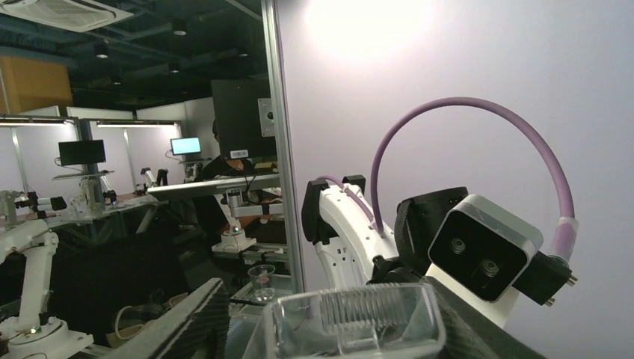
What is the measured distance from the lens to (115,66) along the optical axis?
13.659 feet

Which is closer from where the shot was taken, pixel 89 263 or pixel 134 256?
pixel 89 263

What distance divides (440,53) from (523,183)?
0.320 meters

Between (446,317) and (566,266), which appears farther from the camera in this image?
(566,266)

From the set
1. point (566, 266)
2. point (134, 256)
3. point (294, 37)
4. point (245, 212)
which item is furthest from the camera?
point (134, 256)

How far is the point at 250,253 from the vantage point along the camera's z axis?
1.404m

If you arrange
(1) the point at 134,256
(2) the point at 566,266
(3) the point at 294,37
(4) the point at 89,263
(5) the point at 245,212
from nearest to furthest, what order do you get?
1. (2) the point at 566,266
2. (3) the point at 294,37
3. (5) the point at 245,212
4. (4) the point at 89,263
5. (1) the point at 134,256

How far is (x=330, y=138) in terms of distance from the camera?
0.796 metres

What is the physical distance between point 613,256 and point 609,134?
0.778 ft

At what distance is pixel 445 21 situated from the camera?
662 mm

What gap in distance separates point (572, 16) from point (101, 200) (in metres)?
3.371

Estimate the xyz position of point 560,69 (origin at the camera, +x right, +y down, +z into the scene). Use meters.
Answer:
(0.458, -0.213, 0.601)

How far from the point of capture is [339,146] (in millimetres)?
789

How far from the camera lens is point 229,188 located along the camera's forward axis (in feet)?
3.109

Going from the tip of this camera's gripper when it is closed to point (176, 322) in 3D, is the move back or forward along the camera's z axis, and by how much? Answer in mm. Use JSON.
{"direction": "back", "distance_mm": 30}

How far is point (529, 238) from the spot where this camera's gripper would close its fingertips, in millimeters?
117

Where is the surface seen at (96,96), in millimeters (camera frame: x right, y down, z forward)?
(-2780, -1082, 3988)

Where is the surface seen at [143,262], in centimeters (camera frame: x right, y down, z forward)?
(-76.4, 35.1, 139.1)

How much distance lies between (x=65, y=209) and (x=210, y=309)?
340.6cm

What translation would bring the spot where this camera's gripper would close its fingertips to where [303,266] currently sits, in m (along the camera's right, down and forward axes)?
(-0.043, 0.202, 0.806)

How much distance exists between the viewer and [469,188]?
0.694 metres

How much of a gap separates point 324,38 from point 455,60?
11.89 inches

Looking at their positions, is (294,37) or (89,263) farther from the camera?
(89,263)

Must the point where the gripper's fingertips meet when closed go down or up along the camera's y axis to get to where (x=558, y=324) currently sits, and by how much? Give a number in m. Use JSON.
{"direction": "down", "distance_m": 0.264}

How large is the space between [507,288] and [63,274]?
4.874 feet

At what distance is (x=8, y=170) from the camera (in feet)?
9.220

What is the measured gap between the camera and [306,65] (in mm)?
791
